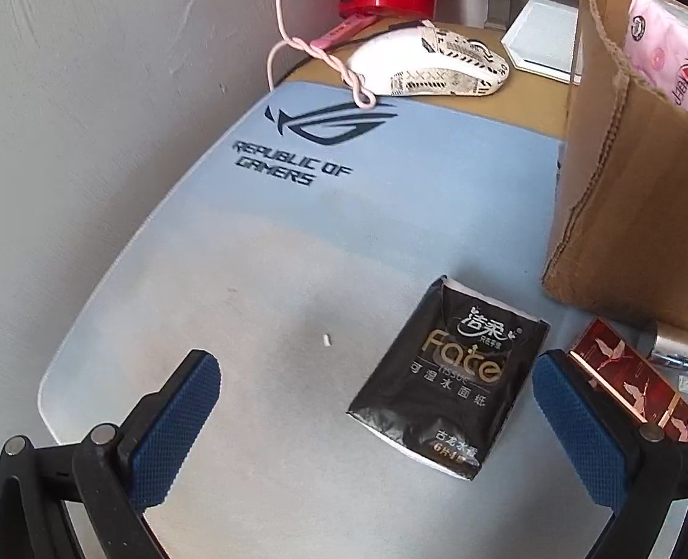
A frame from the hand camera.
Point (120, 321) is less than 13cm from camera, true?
no
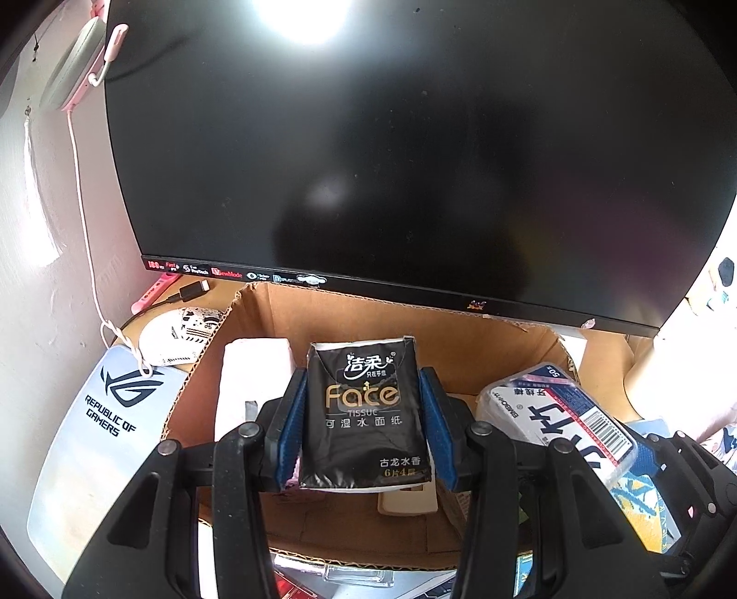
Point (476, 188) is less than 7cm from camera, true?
no
